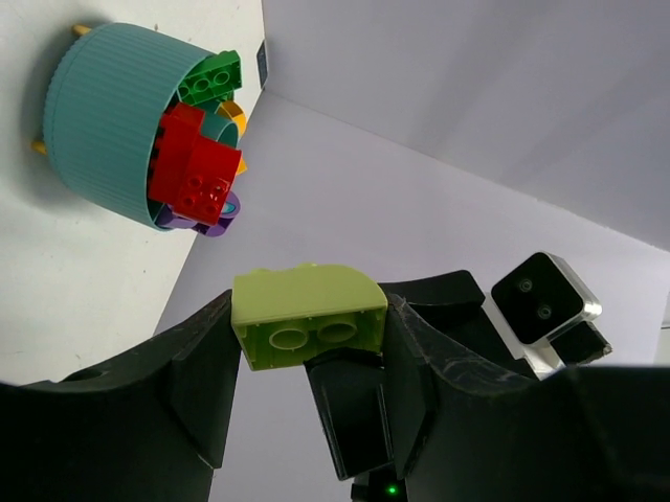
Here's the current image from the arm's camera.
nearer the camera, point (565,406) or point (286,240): Point (565,406).
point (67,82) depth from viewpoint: 26.7 cm.
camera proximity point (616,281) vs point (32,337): Point (32,337).
